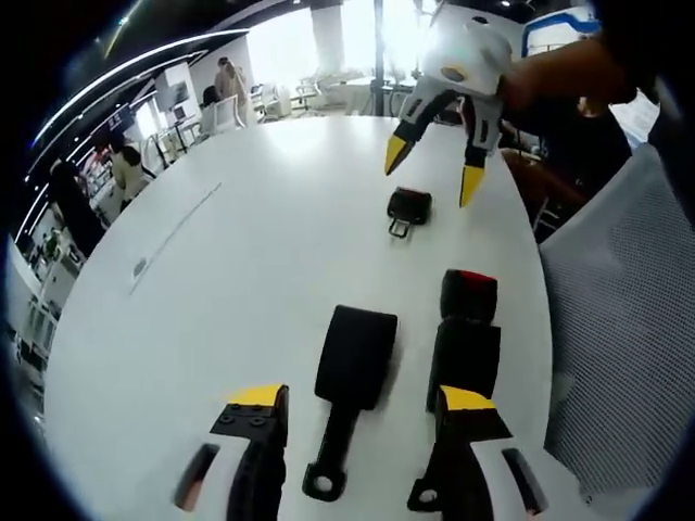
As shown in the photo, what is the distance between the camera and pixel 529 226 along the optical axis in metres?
0.27

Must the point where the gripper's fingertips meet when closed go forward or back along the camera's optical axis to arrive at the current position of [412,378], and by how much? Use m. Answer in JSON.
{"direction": "forward", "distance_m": 0.051}

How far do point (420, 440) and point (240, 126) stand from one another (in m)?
2.88

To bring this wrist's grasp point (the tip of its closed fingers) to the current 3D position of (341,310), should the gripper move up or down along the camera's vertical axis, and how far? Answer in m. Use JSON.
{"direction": "up", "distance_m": 0.032}

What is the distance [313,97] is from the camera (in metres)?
2.95

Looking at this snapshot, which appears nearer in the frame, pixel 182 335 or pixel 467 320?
pixel 467 320

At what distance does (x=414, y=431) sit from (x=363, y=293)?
0.13m

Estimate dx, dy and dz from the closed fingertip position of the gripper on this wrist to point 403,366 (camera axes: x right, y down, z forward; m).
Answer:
(0.032, 0.014, 0.057)

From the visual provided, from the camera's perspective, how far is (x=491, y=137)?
17.8 centimetres

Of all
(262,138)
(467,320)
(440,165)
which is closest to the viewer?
(467,320)

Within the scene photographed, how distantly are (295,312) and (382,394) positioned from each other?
106 mm

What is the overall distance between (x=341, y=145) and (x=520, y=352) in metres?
0.48

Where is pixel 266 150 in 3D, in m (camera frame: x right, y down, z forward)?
(-0.225, -0.306, 0.467)

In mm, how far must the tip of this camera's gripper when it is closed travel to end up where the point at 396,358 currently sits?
68

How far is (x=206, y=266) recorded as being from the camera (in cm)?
24.6

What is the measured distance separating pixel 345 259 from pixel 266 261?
9.1 centimetres

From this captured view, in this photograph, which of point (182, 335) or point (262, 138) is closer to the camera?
point (182, 335)

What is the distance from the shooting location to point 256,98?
110.46 inches

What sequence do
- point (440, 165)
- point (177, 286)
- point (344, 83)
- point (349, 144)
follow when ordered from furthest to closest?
point (344, 83) > point (349, 144) > point (440, 165) > point (177, 286)

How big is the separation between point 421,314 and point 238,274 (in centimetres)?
20.0

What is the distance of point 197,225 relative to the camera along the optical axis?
30.2 centimetres

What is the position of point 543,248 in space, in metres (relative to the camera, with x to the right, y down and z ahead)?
(0.241, -0.037, 0.230)

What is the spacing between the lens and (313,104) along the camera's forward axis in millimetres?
3047

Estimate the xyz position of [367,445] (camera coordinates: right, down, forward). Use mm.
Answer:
(6, 125, 137)

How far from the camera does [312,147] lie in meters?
0.45

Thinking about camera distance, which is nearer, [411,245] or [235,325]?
[235,325]

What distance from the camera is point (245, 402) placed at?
7.3 centimetres
